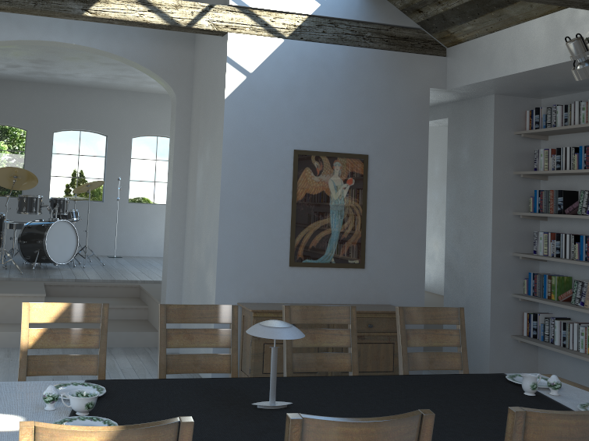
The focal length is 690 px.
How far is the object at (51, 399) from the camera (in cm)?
276.1
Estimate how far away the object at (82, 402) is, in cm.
271.4
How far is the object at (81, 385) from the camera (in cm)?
297.5
